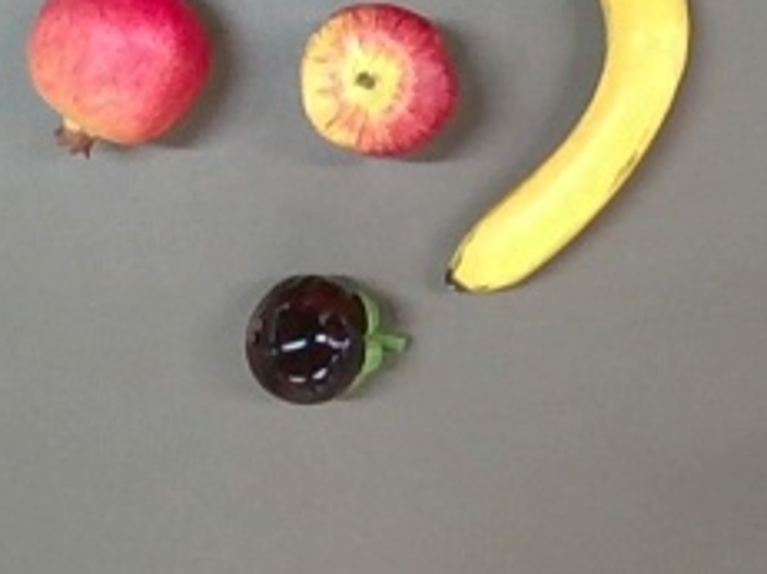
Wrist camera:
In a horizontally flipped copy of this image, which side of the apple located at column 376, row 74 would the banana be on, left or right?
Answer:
left
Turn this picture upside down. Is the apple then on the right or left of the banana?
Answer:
right
